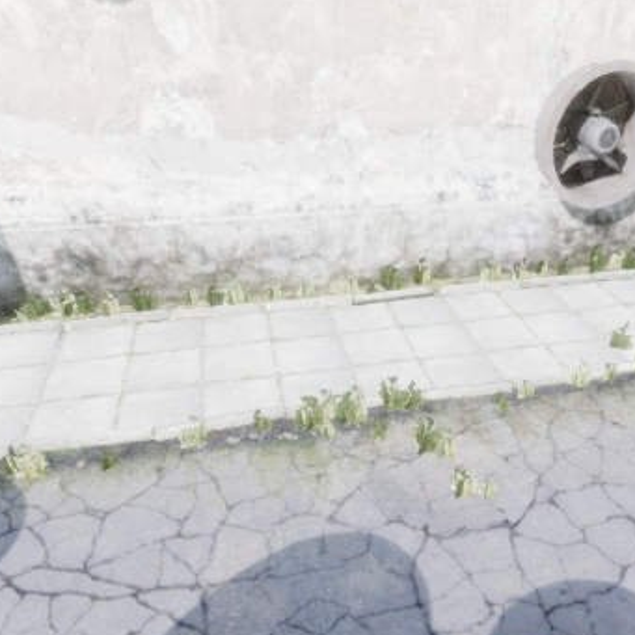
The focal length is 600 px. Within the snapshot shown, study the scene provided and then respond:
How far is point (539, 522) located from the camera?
5528 mm

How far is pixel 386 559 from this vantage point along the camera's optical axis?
528 cm

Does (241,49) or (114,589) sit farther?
(241,49)

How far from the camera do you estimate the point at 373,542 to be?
5.48 metres

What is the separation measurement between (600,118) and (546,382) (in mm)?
4956

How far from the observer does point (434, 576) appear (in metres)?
5.06

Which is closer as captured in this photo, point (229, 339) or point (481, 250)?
point (229, 339)

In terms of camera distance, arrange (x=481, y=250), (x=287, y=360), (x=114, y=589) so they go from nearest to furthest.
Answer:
(x=114, y=589)
(x=287, y=360)
(x=481, y=250)

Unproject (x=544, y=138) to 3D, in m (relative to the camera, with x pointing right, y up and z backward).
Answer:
(3.72, 2.84, -9.75)

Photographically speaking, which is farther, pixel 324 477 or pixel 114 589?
pixel 324 477

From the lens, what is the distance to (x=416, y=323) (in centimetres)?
952

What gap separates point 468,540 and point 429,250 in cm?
634

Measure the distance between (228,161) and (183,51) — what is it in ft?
4.83

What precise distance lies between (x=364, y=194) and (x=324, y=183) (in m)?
0.67

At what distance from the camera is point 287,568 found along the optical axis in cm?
529

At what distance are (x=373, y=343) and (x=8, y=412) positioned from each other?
4.82 meters

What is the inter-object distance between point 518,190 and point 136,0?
627cm

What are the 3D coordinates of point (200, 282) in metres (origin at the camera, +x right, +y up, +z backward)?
(-1.87, 0.50, -10.51)

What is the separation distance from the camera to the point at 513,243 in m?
10.9

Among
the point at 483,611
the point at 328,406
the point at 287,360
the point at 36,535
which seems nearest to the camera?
the point at 483,611

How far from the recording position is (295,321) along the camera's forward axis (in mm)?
9763

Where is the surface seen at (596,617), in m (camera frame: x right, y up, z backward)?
(2.38, -2.56, -4.50)

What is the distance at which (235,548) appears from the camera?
5.57 meters
